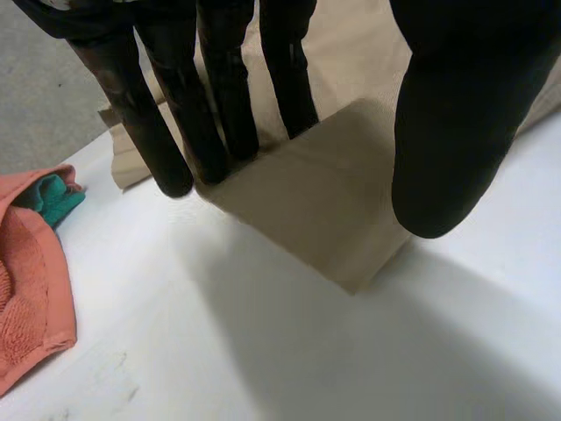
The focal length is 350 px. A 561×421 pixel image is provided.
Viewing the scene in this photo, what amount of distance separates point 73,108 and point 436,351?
0.680 meters

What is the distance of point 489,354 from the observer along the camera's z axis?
104mm

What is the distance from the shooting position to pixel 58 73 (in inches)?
22.46

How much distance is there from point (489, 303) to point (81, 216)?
351 millimetres

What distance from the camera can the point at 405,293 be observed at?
0.424ft

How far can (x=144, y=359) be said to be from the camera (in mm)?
165

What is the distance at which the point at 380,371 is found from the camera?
0.375 feet

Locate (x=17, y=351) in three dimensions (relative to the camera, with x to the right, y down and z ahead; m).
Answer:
(-0.147, 0.077, 0.191)

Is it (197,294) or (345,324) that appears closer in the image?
(345,324)

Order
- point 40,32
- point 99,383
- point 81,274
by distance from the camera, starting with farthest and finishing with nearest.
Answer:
point 40,32 > point 81,274 > point 99,383

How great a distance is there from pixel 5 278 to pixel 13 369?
9.1 cm

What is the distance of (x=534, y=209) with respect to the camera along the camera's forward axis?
0.431 feet

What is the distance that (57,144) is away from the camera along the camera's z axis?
1.984ft

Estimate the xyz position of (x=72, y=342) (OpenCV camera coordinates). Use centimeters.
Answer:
(-12.0, 7.4, 19.6)

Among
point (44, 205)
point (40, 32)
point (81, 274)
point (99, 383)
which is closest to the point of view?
point (99, 383)

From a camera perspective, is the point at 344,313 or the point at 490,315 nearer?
the point at 490,315

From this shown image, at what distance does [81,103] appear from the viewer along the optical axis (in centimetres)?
60.2

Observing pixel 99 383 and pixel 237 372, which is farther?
pixel 99 383

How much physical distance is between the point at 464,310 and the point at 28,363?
0.720 ft

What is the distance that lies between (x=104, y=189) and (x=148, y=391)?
0.895ft

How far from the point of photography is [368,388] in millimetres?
113

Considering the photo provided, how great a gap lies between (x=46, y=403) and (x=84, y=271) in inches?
3.96

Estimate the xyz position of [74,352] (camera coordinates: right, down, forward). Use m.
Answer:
(-0.115, 0.077, 0.190)
